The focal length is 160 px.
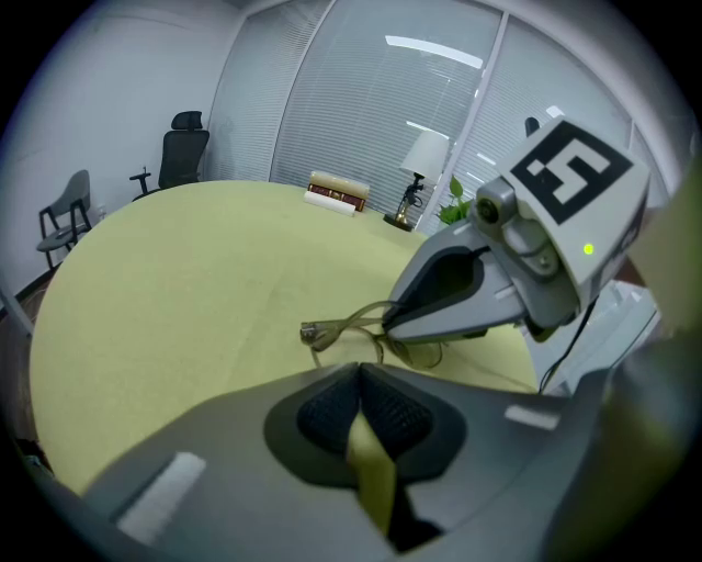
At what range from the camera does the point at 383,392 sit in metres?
0.076

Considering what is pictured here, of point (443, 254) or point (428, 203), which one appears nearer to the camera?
point (443, 254)

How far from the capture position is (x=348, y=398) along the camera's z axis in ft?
0.273

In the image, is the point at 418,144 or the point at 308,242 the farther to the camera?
the point at 418,144

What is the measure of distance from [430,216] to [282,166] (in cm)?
100.8

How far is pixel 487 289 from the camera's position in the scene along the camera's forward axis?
0.297 ft

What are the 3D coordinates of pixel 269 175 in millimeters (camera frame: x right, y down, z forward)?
(-617, -754, 1005)

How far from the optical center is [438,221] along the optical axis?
809 millimetres

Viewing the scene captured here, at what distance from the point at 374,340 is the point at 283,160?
126.6 cm

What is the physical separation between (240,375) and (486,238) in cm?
19.2

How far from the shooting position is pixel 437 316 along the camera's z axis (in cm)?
11.0

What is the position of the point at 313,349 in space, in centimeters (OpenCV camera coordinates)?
(-3.2, 5.4, 11.9)

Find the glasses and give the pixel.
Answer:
(349,326)

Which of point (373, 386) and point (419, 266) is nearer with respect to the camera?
point (373, 386)

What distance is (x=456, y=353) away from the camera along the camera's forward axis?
0.162 m

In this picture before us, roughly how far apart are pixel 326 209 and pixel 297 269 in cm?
34.9

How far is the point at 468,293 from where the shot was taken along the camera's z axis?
9.9cm

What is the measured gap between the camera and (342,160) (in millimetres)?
828
